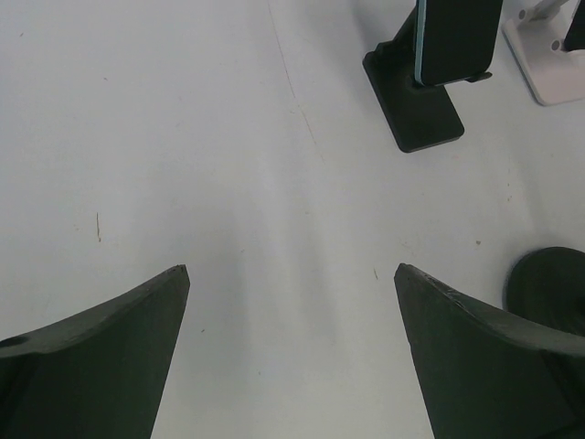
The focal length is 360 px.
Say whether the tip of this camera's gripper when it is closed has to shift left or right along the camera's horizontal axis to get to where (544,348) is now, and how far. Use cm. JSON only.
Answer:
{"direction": "right", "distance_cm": 4.6}

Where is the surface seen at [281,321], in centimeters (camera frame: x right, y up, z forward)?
(-1.2, -8.1, 29.3)

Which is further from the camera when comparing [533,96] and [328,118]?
[533,96]

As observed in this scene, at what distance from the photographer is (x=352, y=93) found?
0.36 meters

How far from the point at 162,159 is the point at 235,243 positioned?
0.10 metres

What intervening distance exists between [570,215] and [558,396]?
371 millimetres

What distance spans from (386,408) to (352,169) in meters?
0.21

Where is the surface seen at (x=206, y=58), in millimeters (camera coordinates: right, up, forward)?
(-88, 162, 350)

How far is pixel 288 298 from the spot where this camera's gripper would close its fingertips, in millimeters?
156

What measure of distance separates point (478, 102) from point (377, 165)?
139 mm

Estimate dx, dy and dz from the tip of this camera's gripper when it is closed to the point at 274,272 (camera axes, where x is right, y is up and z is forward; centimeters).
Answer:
(-1.6, -2.4, 15.4)

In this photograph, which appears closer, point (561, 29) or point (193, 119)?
point (193, 119)

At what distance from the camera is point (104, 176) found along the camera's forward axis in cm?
30.8

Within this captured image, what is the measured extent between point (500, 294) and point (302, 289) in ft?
0.59

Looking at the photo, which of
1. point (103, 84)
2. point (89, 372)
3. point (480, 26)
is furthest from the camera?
point (103, 84)

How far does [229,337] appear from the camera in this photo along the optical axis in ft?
0.94

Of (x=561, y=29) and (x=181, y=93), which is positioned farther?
(x=561, y=29)

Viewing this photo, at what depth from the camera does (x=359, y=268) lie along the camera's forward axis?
1.023ft

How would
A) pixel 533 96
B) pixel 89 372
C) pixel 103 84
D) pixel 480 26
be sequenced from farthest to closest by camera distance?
pixel 533 96
pixel 103 84
pixel 480 26
pixel 89 372

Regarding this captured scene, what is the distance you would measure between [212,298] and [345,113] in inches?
8.43

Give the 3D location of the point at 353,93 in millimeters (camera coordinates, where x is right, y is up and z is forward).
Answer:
(58, 129, 358)

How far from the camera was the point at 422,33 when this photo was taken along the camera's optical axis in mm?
270

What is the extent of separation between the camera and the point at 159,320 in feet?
0.39

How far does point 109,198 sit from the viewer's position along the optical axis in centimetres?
30.4

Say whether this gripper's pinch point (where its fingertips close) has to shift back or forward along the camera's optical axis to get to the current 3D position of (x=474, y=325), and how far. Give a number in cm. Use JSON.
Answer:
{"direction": "back", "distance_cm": 6.5}

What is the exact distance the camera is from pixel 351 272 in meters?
0.31

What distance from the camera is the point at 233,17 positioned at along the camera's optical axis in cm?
36.6
